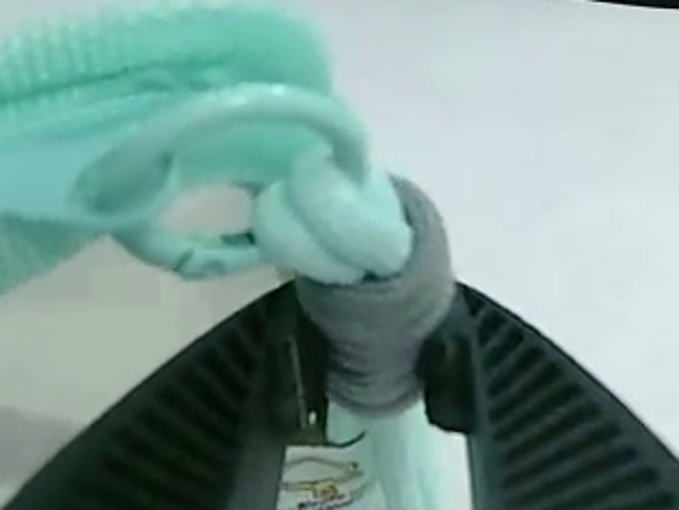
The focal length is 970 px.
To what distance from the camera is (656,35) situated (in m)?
0.416

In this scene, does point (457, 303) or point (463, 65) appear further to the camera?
point (463, 65)

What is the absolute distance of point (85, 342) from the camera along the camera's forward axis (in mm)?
352

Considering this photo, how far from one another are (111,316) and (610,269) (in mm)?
177

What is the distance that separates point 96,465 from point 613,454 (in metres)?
0.054

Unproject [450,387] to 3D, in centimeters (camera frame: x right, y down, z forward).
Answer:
(1.5, 1.8, 13.1)

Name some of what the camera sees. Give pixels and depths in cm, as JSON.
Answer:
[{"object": "zipper slider", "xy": [57, 184], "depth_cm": 10.2}]

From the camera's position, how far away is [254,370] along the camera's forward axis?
12.4cm

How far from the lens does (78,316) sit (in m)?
0.362

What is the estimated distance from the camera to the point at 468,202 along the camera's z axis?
36.3cm

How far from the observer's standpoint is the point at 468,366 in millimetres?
128

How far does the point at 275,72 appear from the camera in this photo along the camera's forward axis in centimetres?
10.9

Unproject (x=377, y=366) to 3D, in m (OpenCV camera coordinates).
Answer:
(0.005, 0.015, 0.136)

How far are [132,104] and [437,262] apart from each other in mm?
46

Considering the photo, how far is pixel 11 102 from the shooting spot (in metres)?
0.101

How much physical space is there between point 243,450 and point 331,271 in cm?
2.4
